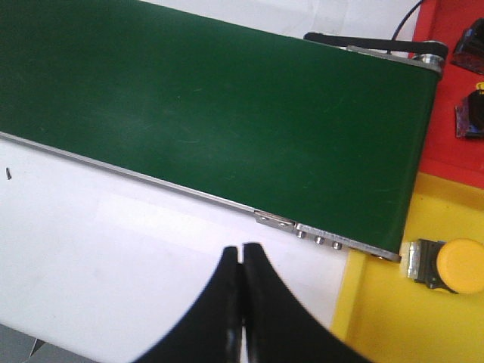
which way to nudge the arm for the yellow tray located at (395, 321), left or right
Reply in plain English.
Measured against the claw, the yellow tray located at (395, 321) lies right.

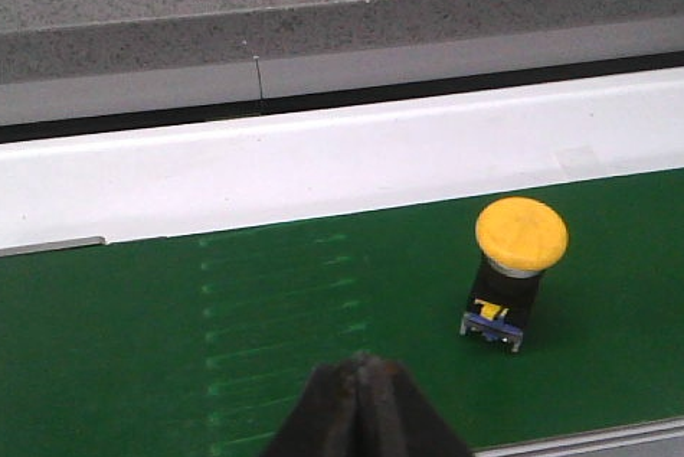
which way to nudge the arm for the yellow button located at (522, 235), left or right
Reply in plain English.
Measured against the claw, the yellow button located at (522, 235) lies right.

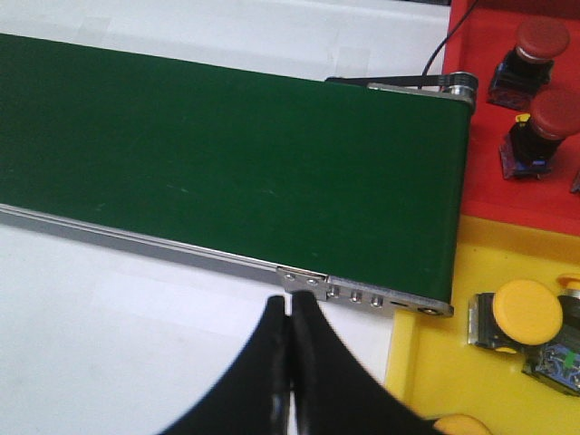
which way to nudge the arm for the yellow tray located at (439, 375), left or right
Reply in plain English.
Measured against the claw, the yellow tray located at (439, 375) lies right.

